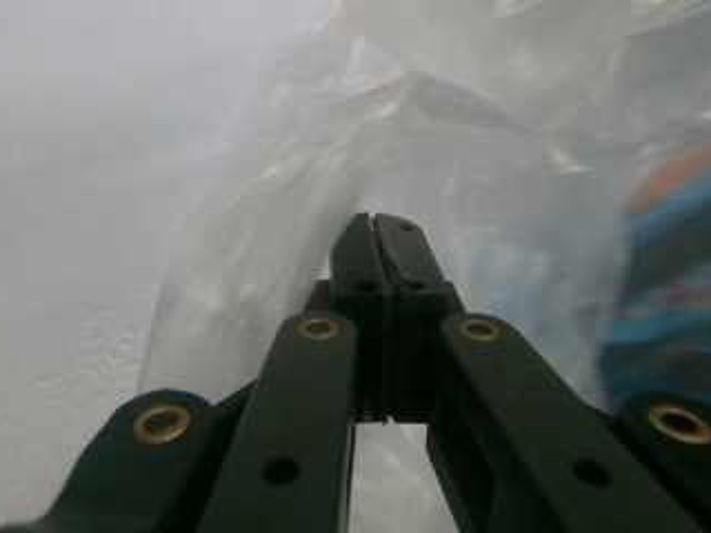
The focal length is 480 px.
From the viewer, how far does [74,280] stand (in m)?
0.128

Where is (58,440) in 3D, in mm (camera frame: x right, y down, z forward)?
(-71, 41, 111)

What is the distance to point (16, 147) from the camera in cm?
13.8

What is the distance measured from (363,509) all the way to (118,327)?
0.081 metres

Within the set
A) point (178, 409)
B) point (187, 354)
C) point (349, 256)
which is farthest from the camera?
point (187, 354)

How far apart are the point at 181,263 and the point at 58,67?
84mm

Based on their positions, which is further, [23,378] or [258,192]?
[258,192]

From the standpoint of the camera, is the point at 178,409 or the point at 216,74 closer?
the point at 178,409

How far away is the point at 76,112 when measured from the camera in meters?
0.152

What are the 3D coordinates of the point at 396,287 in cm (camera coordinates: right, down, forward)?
(0.7, 0.4, 8.7)

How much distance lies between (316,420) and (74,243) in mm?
108

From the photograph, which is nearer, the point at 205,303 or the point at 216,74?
the point at 205,303

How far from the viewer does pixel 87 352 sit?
0.399 feet

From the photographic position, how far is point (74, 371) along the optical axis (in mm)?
118

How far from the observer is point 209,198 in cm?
15.6

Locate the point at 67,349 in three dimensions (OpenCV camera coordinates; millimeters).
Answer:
(-74, 21, 120)

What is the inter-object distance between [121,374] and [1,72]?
108mm

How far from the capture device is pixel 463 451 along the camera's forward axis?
0.074 m

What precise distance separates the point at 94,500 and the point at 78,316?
90 millimetres

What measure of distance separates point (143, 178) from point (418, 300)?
109 millimetres

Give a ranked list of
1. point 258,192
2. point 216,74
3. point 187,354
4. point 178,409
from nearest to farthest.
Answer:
point 178,409 < point 187,354 < point 258,192 < point 216,74

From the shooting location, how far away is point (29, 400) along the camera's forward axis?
0.367ft

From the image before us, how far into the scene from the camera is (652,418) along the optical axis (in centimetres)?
6.1
